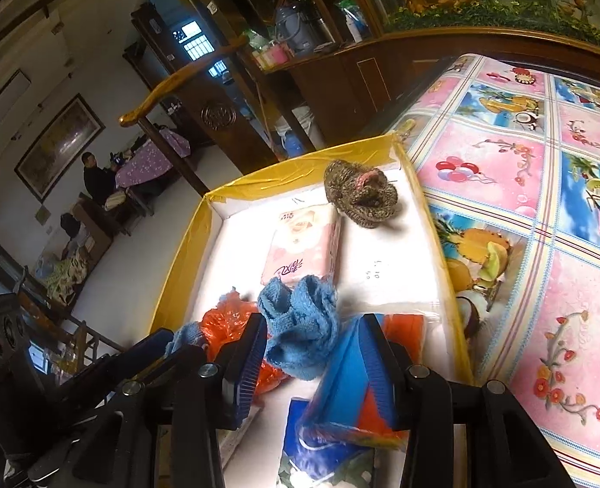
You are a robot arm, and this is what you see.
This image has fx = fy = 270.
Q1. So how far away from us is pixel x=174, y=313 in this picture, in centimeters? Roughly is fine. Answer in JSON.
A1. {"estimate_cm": 23}

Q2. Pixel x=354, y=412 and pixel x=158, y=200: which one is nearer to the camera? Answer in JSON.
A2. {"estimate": "pixel x=354, y=412"}

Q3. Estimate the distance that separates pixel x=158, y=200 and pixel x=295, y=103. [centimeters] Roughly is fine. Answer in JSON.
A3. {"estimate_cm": 249}

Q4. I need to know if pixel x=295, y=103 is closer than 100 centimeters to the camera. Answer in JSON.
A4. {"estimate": false}

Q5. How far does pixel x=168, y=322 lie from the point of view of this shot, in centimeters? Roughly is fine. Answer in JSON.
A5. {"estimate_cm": 22}

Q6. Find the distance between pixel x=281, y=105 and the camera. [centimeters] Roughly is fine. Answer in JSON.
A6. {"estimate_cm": 78}

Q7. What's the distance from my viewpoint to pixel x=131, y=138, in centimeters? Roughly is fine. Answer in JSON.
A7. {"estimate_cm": 372}

